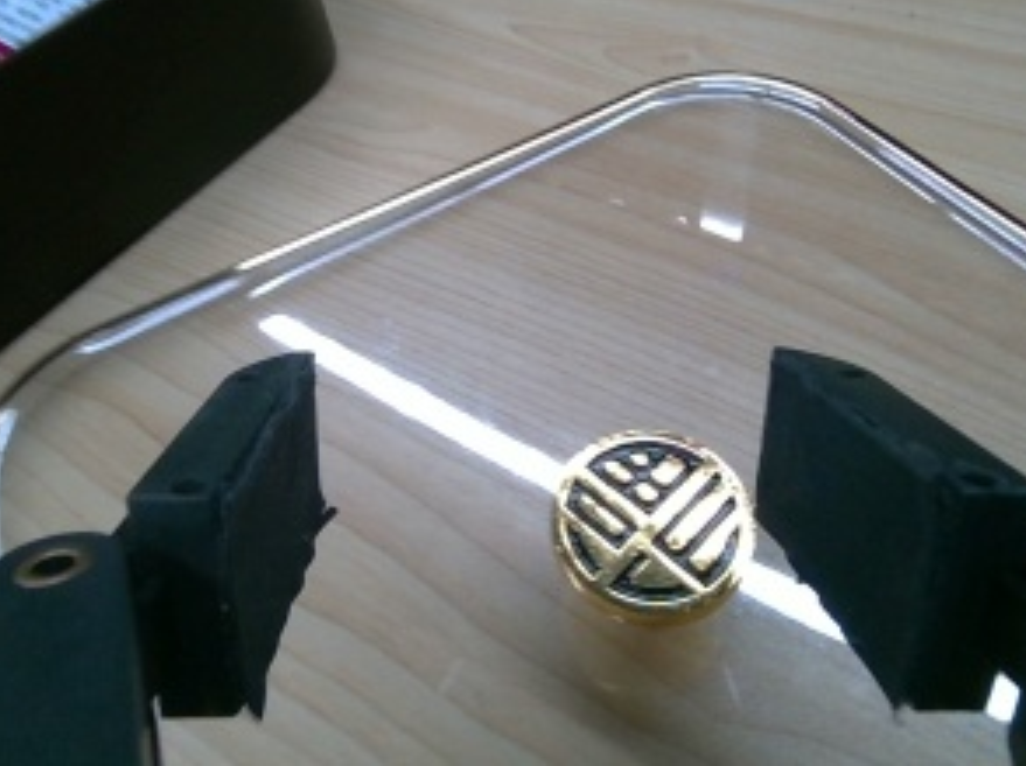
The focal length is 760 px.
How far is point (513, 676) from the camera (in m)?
0.141
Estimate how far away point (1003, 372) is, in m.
0.166
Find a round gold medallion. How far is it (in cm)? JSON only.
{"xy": [653, 519], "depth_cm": 12.7}
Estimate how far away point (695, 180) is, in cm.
21.5
